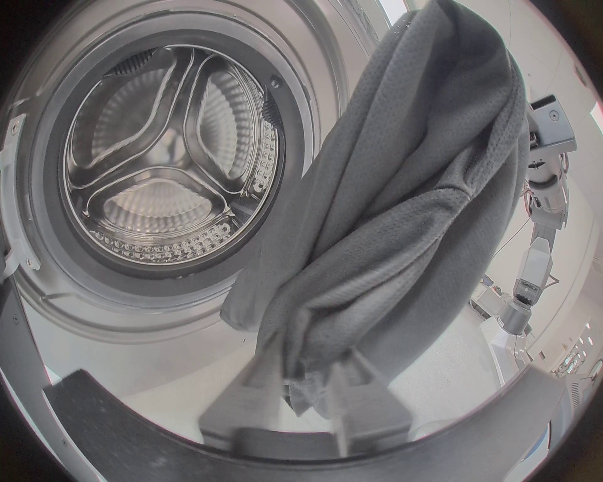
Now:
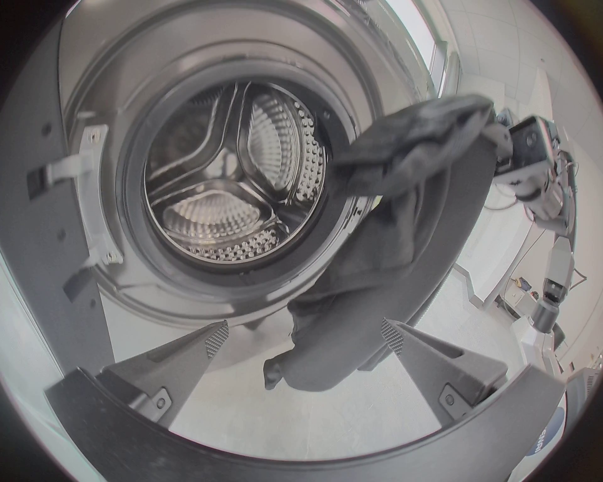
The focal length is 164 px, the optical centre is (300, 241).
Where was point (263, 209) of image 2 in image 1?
[215, 201]
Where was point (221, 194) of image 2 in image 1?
[166, 182]
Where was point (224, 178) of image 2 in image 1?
[170, 164]
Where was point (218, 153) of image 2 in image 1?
[161, 136]
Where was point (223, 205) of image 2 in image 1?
[169, 196]
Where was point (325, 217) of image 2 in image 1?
[276, 211]
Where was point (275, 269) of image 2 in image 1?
[217, 271]
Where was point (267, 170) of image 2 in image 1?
[222, 157]
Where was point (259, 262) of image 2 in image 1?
[199, 263]
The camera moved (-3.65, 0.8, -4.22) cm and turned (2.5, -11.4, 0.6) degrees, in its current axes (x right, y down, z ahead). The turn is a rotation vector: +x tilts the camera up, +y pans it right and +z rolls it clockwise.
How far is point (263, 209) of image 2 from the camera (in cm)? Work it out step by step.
Same point in image 1: (215, 201)
Lens distortion: too large to triangulate
Estimated depth ≈ 54.4 cm
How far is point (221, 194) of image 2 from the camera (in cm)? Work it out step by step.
Same point in image 1: (166, 182)
Lens distortion: too large to triangulate
Estimated depth ≈ 42.9 cm
